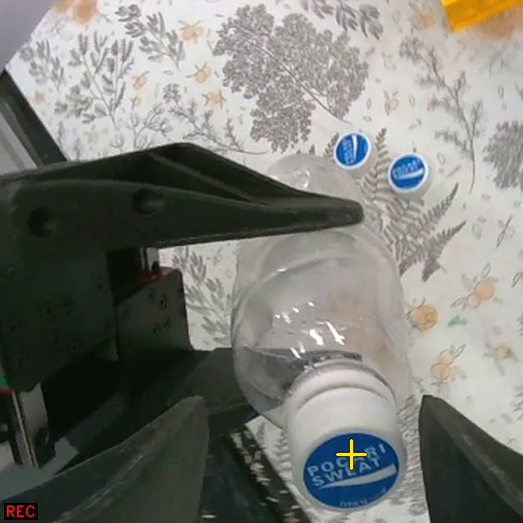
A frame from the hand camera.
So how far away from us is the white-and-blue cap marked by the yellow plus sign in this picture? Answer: Approx. 14.1 cm.
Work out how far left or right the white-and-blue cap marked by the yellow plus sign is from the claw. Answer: 0.9 cm right.
